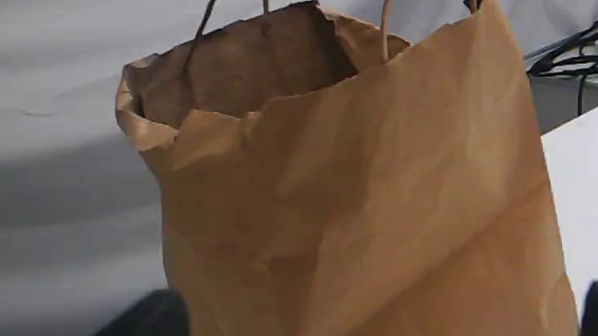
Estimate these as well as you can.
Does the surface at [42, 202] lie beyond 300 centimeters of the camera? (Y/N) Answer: N.
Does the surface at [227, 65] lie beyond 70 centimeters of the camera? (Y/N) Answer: N.
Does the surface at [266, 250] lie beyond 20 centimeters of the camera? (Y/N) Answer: Y.
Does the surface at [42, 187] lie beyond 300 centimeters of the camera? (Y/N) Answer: N.
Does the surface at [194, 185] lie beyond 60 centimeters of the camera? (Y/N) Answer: N.
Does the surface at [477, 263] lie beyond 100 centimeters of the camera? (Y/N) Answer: N.
